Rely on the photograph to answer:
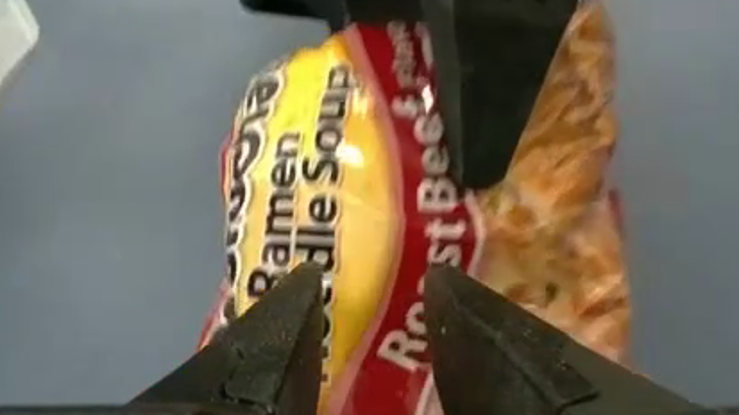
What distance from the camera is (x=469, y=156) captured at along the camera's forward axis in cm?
11.8

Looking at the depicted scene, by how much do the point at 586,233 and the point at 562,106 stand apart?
0.027 metres

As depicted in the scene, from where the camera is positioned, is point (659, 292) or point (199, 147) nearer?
point (659, 292)

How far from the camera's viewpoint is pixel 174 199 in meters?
0.207

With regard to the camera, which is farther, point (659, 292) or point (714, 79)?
point (714, 79)

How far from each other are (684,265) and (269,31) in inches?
7.43

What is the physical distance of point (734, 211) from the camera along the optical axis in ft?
0.555

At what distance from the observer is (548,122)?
4.98 inches

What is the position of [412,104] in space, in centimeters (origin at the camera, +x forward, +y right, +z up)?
(12.3, 0.9, 2.2)

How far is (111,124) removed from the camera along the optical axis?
0.239 meters

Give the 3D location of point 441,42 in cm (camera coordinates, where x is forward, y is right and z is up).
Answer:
(11.7, 1.4, 3.3)

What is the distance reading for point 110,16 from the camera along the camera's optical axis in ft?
0.960

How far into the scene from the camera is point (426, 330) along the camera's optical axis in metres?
0.110

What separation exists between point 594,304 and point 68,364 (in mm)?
151

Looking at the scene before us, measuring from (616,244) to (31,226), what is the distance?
20.0 centimetres

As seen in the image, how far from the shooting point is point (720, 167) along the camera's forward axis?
7.04 inches

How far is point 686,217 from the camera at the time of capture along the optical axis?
17.1cm

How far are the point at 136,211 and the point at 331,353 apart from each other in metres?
0.126

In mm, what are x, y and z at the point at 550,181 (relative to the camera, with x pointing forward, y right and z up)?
(123, 37, 6)

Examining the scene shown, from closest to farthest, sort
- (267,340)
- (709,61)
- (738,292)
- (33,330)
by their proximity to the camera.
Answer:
(267,340) → (738,292) → (33,330) → (709,61)

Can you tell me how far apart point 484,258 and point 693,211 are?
87 mm

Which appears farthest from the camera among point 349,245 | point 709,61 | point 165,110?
point 165,110
